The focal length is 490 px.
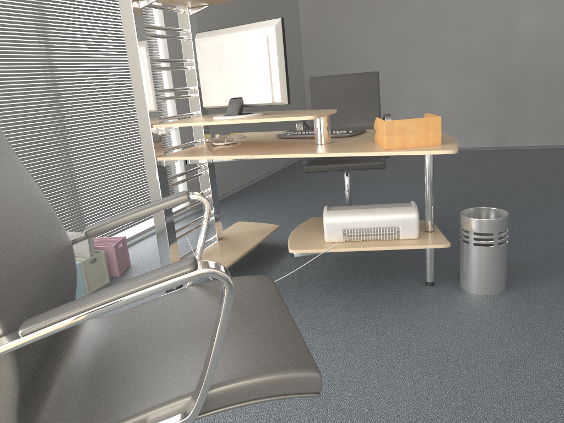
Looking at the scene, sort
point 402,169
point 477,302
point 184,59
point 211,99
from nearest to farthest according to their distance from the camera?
1. point 477,302
2. point 211,99
3. point 184,59
4. point 402,169

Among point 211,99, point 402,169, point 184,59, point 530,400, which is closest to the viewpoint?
point 530,400

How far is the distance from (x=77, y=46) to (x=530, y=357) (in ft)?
9.94

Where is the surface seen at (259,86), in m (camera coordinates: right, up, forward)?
(-0.10, 0.58, 2.25)

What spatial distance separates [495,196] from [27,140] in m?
3.36

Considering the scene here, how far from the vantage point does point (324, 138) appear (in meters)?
2.32

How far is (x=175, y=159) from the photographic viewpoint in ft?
7.70

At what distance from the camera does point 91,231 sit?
1.21 metres

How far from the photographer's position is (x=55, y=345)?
1.02 meters

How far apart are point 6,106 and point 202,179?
1.12 metres

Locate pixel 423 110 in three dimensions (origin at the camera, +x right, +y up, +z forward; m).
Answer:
(1.80, 1.29, 6.21)

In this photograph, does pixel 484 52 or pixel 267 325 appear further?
pixel 484 52

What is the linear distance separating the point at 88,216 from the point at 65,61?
984 mm

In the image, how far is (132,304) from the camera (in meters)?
2.51

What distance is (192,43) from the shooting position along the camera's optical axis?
2.67 meters

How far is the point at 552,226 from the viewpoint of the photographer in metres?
3.12

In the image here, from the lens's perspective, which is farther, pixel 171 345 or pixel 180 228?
pixel 180 228

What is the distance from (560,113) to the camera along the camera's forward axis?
5.64 meters

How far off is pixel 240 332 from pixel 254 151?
140 cm

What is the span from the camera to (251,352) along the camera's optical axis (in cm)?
93

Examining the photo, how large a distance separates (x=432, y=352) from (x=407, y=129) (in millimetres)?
877

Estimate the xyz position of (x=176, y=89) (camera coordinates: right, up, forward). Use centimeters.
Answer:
(-56, 65, 259)
